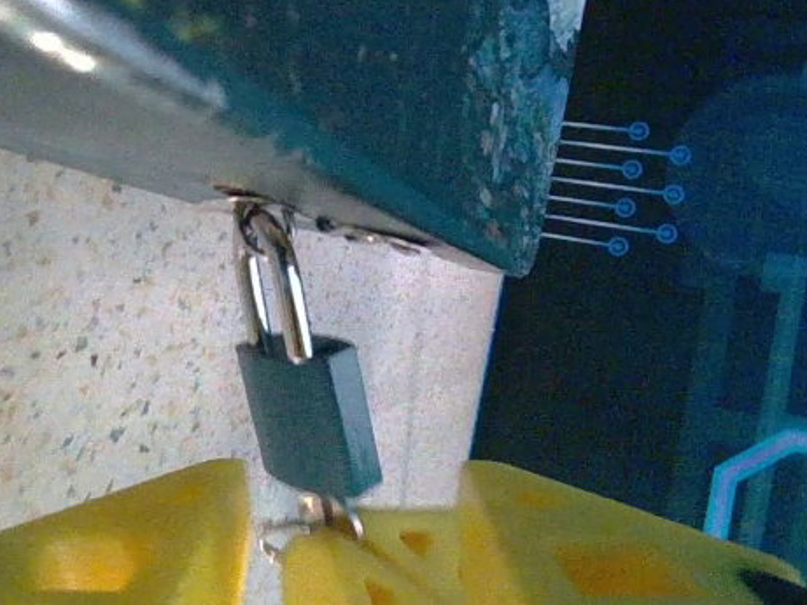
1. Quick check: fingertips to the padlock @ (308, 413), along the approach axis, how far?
Projected onto the approach axis, the distance from the fingertips to the padlock @ (308, 413) comes to 1.5cm.
